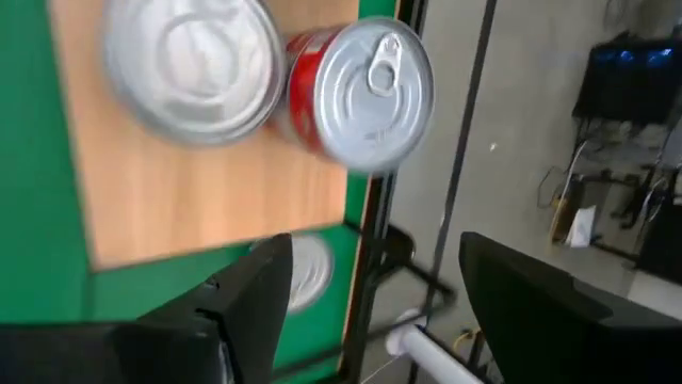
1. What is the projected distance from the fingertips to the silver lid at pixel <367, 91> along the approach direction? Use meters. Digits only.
0.109
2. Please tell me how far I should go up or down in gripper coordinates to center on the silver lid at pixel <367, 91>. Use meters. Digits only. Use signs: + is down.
-0.039
